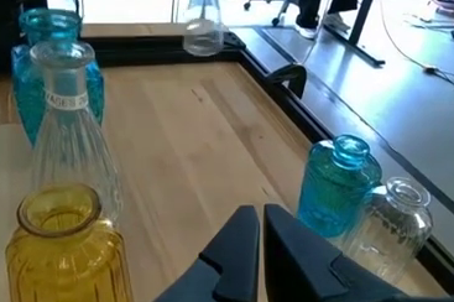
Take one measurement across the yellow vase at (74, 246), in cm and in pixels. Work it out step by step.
True span ≈ 5.3 cm
Edges: (7, 251), (123, 243)
Span in the image = √((123 - 7)² + (251 - 243)²) = 116 px
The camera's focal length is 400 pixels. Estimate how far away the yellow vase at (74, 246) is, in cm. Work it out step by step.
Distance = focal length × true span / span in the image = 400 × 5.3 / 116 = 18.3 cm
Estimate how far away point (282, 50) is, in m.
3.210
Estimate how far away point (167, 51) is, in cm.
67.8
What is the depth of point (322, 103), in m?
2.585
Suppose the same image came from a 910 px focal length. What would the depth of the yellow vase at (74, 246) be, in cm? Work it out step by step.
Distance = focal length × true span / span in the image = 910 × 5.3 / 116 = 41.6 cm
